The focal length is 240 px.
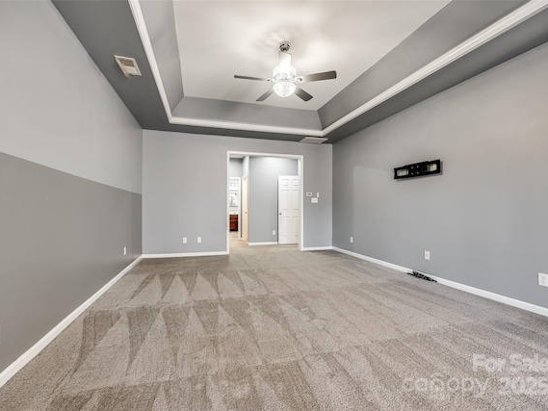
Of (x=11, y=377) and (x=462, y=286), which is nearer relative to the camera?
(x=11, y=377)

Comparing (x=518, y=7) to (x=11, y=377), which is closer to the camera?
(x=11, y=377)

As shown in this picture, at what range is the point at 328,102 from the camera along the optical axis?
4553mm

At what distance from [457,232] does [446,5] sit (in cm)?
254

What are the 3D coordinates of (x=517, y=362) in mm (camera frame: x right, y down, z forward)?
(1664, 1077, 1703)

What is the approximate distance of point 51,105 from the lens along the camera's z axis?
180 centimetres

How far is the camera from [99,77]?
2.63 m

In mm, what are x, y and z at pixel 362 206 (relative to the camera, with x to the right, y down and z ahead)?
(1809, 21, 4976)

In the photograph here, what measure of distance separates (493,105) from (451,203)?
122 cm

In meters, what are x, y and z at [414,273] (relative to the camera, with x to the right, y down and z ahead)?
(2.12, 1.04, 3.70)

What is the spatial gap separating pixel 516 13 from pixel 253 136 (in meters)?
4.01

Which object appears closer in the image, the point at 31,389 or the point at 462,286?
the point at 31,389

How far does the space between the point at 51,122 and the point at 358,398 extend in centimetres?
287

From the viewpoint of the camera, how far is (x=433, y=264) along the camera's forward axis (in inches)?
138

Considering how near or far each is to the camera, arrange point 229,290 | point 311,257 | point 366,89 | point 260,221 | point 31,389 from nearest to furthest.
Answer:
point 31,389
point 229,290
point 366,89
point 311,257
point 260,221

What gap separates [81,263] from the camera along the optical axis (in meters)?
2.28

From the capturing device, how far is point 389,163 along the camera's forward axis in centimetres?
428

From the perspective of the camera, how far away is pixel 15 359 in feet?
4.75

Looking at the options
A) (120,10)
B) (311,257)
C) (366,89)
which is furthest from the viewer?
(311,257)

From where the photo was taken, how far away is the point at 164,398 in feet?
4.25

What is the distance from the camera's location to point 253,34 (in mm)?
2715

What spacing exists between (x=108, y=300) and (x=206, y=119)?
3.34 meters

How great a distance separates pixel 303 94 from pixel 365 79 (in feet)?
3.71
